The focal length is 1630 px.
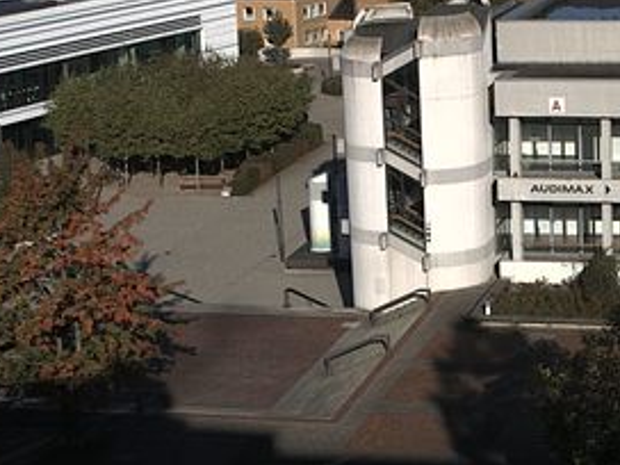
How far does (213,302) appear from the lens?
38192 mm

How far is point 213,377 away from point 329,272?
29.2 feet

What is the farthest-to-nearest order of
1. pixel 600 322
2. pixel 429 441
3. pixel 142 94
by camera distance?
1. pixel 142 94
2. pixel 600 322
3. pixel 429 441

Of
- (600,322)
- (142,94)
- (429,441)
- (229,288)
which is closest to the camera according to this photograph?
(429,441)

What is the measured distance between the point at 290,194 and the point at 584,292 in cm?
1742

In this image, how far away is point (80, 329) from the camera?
27.9 m

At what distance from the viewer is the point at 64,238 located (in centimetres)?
2851

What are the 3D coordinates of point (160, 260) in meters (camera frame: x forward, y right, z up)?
(42.92, -3.85, -0.74)

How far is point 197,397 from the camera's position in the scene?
30.8m

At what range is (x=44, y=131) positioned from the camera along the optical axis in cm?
5793

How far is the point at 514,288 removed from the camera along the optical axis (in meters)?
35.6

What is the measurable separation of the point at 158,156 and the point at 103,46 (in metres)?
9.76

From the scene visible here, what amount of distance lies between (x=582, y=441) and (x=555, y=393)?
0.87 meters

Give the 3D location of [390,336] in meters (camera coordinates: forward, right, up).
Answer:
(33.49, 1.66, -2.13)

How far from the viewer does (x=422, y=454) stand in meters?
27.1

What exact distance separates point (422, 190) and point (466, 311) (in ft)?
9.62

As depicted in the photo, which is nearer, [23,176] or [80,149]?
[23,176]

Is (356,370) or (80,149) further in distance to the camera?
(80,149)

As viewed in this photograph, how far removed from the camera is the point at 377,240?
3594cm

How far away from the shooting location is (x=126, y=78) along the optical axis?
176 feet

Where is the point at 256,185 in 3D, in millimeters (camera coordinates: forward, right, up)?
(51609, -1664, 1464)

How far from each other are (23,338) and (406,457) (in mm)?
6603

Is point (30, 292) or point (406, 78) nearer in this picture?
point (30, 292)
